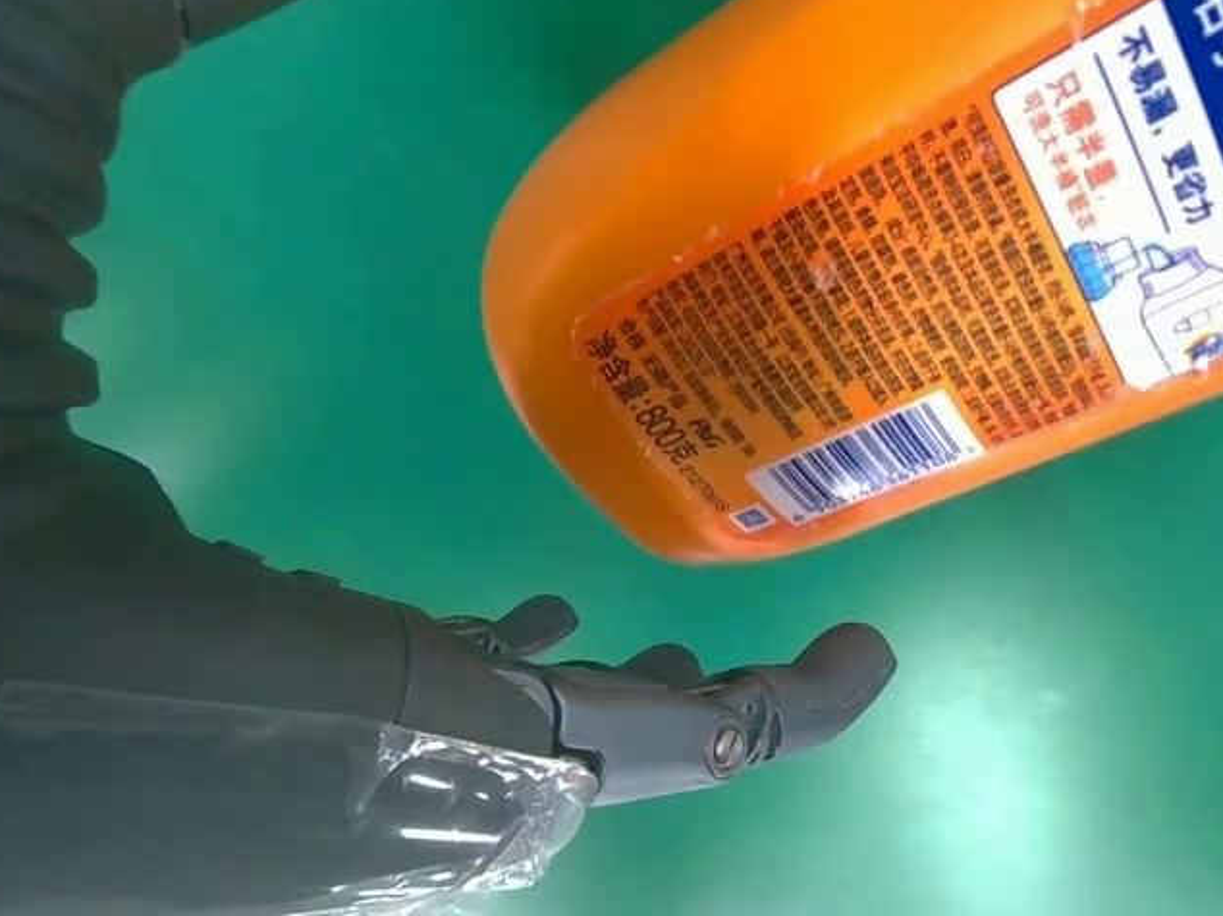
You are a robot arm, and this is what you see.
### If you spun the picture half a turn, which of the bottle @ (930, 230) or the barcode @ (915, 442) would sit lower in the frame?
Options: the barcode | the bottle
the bottle

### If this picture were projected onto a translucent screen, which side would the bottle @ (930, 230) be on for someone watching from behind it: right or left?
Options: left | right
left

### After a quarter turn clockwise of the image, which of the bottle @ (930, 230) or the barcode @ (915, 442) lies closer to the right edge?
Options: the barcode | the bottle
the bottle

